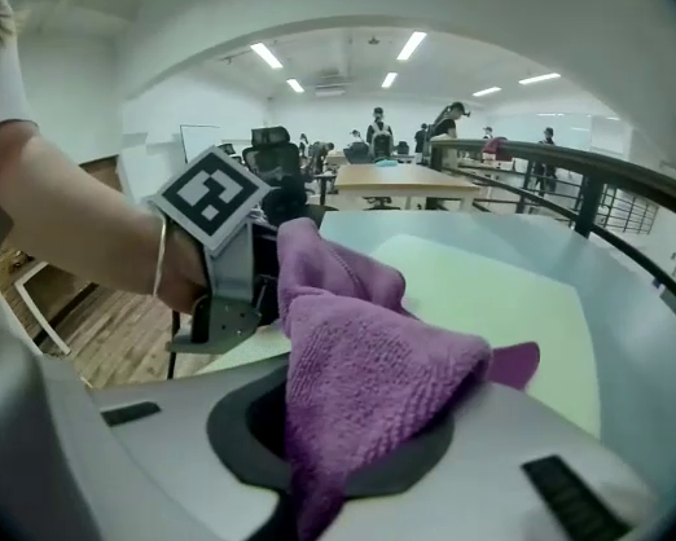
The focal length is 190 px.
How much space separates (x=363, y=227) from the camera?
45.3 centimetres

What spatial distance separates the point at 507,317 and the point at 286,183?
5.488 ft

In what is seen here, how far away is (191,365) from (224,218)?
1.323m

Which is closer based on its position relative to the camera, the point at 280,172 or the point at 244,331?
the point at 244,331

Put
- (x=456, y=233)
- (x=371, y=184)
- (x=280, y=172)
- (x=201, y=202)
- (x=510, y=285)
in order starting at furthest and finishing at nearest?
(x=280, y=172) → (x=371, y=184) → (x=456, y=233) → (x=510, y=285) → (x=201, y=202)

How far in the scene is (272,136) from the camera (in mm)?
1330

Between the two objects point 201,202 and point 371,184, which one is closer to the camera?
point 201,202

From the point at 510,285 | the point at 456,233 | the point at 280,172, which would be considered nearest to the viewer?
the point at 510,285

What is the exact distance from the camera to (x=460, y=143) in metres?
1.156

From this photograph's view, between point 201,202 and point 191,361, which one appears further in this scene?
point 191,361

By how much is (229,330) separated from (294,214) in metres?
1.474

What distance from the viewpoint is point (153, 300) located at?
4.601 feet

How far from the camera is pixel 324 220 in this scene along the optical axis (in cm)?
48.7

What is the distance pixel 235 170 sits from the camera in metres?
0.132

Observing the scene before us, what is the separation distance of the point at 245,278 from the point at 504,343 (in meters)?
0.206

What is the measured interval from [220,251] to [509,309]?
248 millimetres

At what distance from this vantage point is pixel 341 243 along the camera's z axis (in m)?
0.388

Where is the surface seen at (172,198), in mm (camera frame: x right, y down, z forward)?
(-118, -49, 108)

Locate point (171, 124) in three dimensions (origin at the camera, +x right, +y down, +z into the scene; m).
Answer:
(-2.738, -2.334, 2.059)

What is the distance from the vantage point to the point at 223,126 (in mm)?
3283

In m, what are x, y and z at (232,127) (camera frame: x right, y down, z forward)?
(-2.528, -3.387, 3.587)

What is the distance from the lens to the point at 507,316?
14.1 cm

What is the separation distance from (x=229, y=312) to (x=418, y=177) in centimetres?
128.2
